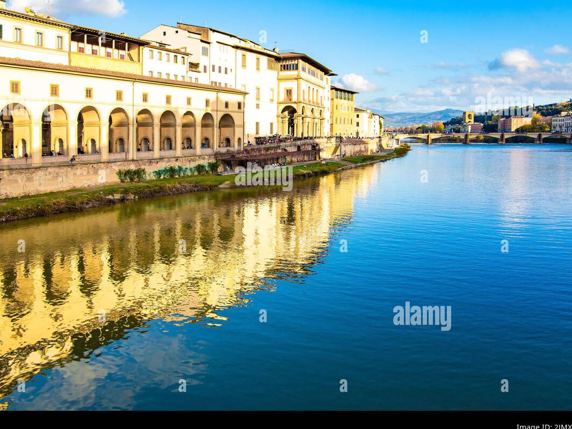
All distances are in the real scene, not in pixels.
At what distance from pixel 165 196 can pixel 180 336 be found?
2981cm

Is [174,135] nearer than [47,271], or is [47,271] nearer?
[47,271]

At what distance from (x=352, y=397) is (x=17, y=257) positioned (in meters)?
18.3

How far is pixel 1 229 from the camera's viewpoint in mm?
29859

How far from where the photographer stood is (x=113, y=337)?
16.0m

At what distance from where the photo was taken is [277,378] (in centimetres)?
1378

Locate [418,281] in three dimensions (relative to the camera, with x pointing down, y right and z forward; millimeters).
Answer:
(2649, 5257, 21930)

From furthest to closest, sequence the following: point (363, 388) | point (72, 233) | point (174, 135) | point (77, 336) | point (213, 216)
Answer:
point (174, 135) → point (213, 216) → point (72, 233) → point (77, 336) → point (363, 388)

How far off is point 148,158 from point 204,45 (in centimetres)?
2065

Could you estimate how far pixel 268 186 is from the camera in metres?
56.0

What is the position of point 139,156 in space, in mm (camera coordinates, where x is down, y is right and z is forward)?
(-5183, -13099, 47796)

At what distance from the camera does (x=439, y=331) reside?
1697 centimetres

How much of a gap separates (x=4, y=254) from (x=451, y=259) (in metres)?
20.9

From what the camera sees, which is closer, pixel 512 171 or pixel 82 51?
pixel 82 51

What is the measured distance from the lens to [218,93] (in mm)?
60126

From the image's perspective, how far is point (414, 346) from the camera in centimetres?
1581

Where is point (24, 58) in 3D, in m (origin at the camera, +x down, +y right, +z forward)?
(-11.92, -20.02, 40.44)

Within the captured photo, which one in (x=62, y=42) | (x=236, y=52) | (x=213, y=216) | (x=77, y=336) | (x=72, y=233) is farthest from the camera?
(x=236, y=52)

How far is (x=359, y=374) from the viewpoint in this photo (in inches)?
553

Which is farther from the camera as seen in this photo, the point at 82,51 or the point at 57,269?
the point at 82,51

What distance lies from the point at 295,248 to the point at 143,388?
15.9 meters

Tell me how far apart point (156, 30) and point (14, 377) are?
55.8 meters

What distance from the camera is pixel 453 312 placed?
18566 millimetres
